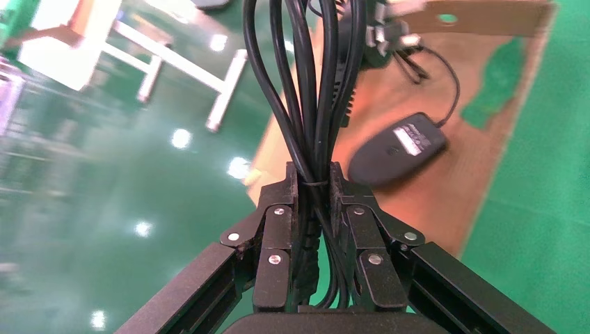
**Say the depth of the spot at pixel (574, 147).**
Approximately 24.8 centimetres.

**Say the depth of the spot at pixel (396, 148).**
Approximately 32.3 centimetres.

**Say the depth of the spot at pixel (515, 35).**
Approximately 29.0 centimetres.

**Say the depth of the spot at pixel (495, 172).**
Approximately 27.5 centimetres.

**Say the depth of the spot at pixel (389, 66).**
Approximately 35.6 centimetres.

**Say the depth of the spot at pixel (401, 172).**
Approximately 31.7 centimetres.

